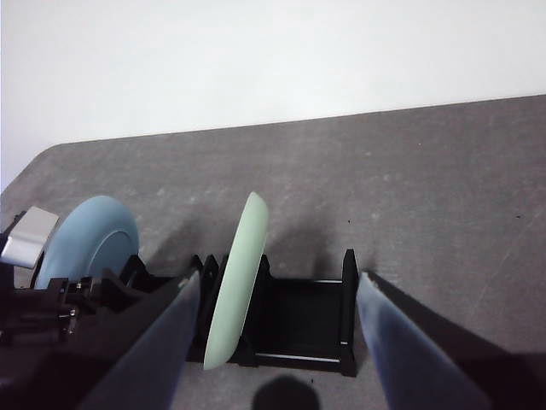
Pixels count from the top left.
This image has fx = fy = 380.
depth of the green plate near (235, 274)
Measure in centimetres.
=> 34.4 centimetres.
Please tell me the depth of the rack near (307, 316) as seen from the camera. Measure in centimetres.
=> 9.5 centimetres.
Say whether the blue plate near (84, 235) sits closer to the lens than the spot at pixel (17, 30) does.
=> Yes.
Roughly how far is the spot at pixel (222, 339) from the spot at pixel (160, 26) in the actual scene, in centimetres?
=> 78.5 centimetres.
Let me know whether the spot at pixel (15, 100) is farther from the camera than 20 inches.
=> Yes.
